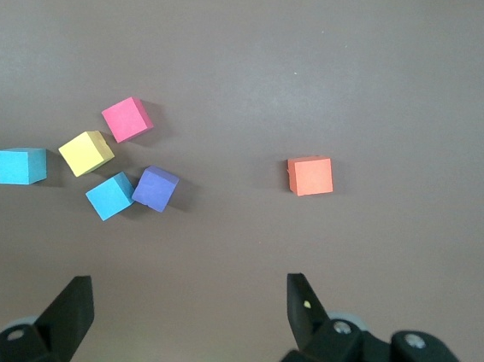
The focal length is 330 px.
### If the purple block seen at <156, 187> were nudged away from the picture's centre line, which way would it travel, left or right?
left

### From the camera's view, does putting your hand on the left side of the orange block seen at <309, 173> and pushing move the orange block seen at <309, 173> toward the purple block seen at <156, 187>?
no

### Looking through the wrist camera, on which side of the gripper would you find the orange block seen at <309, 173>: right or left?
right

